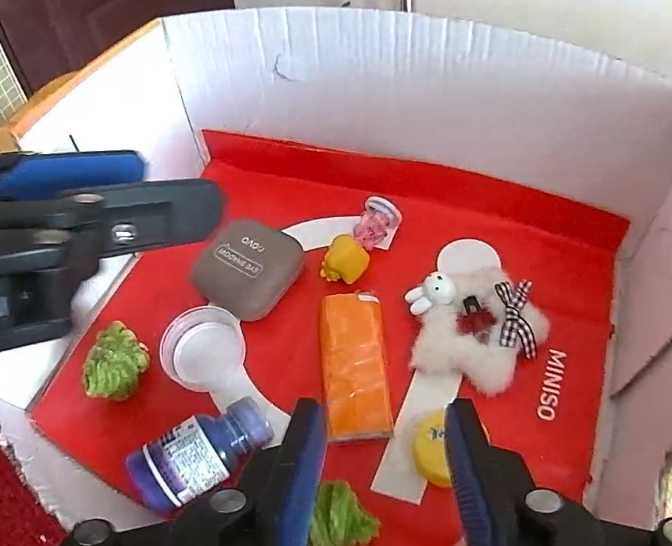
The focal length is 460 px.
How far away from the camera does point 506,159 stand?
24.6 cm

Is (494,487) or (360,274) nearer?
(494,487)

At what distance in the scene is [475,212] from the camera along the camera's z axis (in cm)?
27.1

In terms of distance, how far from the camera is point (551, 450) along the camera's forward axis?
178mm

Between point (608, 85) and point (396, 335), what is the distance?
0.563 feet

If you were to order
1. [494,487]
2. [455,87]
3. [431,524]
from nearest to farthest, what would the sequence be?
1. [494,487]
2. [431,524]
3. [455,87]

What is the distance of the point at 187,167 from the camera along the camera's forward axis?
0.31m

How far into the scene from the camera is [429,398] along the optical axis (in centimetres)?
20.4

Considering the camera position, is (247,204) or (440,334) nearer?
(440,334)

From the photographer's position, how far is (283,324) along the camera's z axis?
23.9 centimetres

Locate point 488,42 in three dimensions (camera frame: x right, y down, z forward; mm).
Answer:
(76, -121, 209)

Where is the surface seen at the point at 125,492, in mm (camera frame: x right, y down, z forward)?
(-106, 105, 192)

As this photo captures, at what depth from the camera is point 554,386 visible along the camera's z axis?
19.7cm

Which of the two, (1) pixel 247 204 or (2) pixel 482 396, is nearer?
(2) pixel 482 396

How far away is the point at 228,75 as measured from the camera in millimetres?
282

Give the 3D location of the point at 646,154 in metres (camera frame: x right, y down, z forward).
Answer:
(0.165, -0.068, 0.203)

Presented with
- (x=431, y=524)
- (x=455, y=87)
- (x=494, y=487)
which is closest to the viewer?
(x=494, y=487)

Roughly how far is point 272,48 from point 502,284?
195 millimetres

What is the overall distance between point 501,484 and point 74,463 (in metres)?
0.22

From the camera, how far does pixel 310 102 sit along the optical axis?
276 mm

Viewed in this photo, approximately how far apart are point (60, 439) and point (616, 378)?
0.965ft

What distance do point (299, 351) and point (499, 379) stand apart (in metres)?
0.10

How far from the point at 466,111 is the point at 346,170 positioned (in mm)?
87
